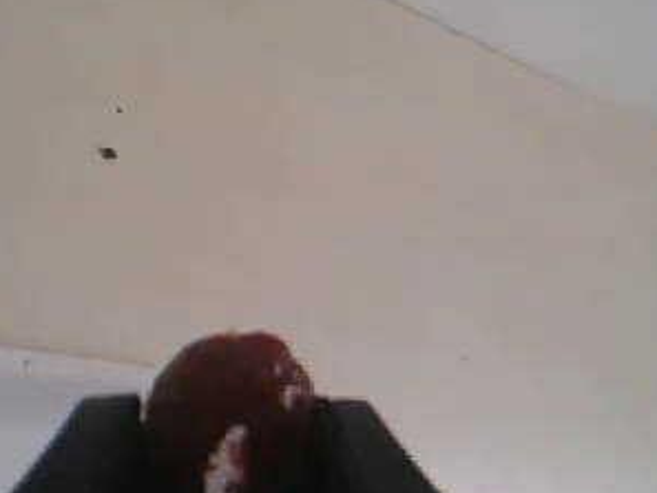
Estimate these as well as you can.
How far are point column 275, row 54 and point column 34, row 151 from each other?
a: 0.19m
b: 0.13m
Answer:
b: 0.13m
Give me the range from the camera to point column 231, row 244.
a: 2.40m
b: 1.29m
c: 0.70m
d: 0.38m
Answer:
d: 0.38m
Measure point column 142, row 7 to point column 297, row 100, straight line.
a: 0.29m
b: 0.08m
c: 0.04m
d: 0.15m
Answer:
b: 0.08m
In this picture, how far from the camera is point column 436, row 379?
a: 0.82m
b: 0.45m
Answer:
b: 0.45m
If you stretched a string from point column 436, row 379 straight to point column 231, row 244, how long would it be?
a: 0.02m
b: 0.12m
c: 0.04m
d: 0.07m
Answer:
b: 0.12m
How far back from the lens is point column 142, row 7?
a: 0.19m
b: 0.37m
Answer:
b: 0.37m
